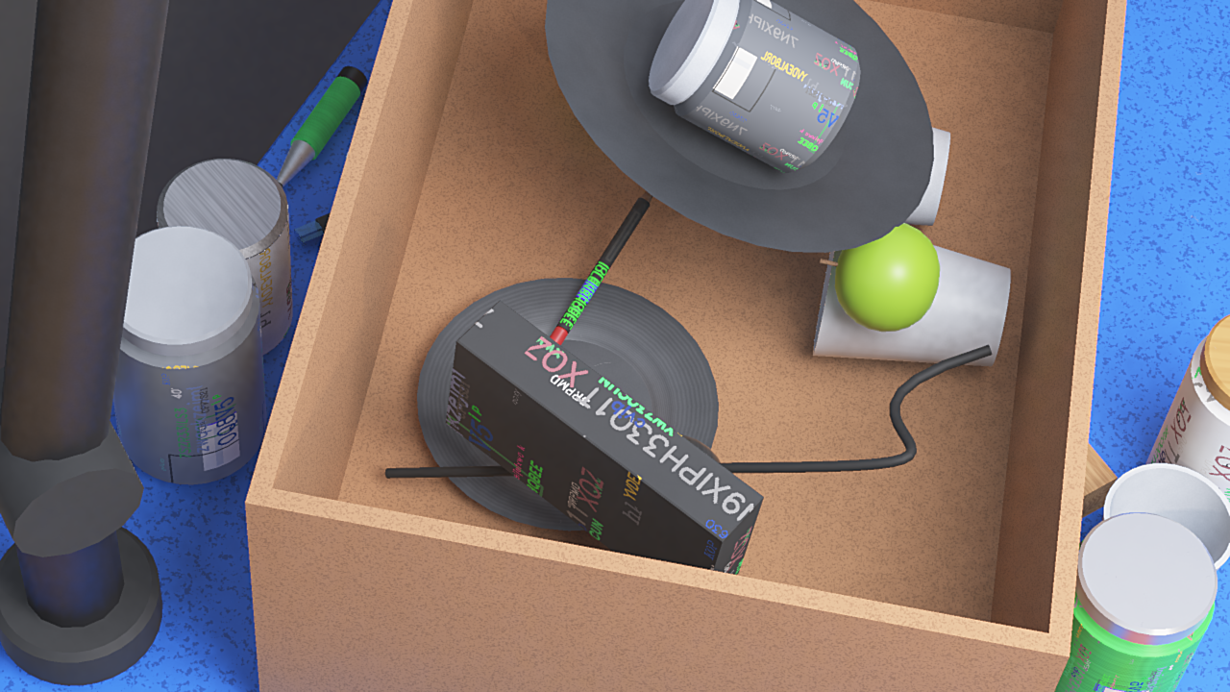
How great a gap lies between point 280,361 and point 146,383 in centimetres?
15.0

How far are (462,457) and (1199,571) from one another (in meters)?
0.426

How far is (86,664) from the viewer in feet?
4.832

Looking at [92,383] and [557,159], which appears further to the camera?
[557,159]

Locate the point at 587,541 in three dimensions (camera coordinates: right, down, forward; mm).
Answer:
(-16, 112, 1566)

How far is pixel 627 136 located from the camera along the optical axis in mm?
1503

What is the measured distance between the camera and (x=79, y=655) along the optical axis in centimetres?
146.9

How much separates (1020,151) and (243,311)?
1.800ft

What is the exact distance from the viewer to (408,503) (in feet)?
5.159

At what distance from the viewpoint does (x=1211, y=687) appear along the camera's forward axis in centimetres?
154.5

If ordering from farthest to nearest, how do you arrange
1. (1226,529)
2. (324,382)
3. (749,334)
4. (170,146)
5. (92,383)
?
(170,146) → (749,334) → (1226,529) → (324,382) → (92,383)

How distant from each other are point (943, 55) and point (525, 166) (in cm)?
29.3

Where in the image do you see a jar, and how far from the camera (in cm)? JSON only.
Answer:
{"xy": [1138, 605], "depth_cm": 140.3}

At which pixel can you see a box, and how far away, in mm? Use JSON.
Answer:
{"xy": [595, 449], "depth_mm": 1425}

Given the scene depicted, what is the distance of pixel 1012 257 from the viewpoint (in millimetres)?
1704

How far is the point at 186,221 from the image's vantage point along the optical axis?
1542 mm

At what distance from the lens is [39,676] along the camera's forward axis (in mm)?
1488

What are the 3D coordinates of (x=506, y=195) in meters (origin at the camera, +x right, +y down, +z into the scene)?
(-0.067, -0.094, 1.703)

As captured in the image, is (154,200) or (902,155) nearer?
(902,155)
